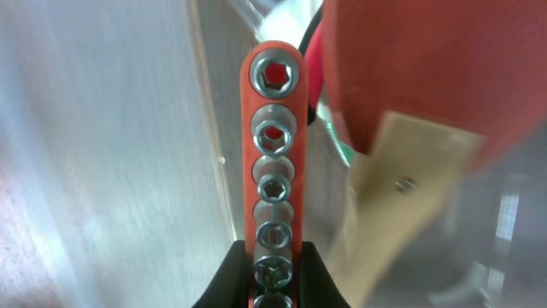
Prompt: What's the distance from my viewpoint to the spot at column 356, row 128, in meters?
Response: ~0.099 m

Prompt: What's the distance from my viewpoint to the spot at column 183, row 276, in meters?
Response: ~0.207 m

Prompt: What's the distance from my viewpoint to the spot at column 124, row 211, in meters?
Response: ~0.198 m

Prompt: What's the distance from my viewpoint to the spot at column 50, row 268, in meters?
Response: ~0.224 m

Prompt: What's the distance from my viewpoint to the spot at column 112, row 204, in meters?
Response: ~0.197 m

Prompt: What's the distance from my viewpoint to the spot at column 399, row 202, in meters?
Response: ~0.108 m

